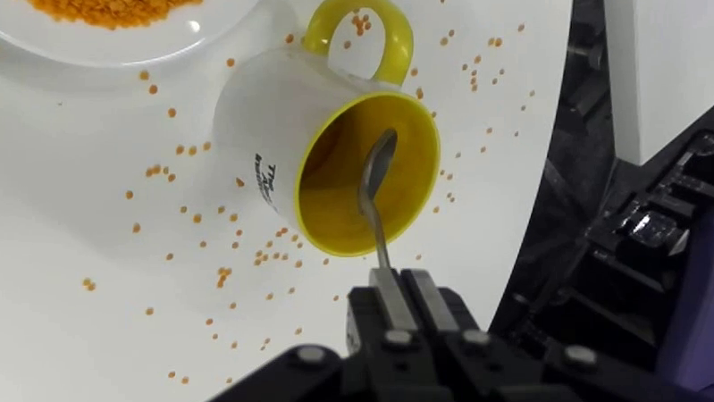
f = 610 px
Query: Work out how far the plate at [111, 49] is from the camera's viewpoint.
Result: about 27.1 cm
Query: Which is closer: the mug at [285, 115], the surface at [659, 210]?
Result: the mug at [285, 115]
Query: What's the camera's distance to the surface at [67, 261]?
Result: about 31.2 cm
Query: What's the z-distance of the surface at [642, 129] from the camera?
Result: about 53.4 cm
Query: The surface at [393, 204] from the plate at [111, 49], distance?
Result: about 15.6 cm
Query: Quick one: depth of the surface at [393, 204]?
Result: about 31.9 cm
Query: Estimate the distance between the camera and the surface at [393, 81].
Result: about 28.2 cm
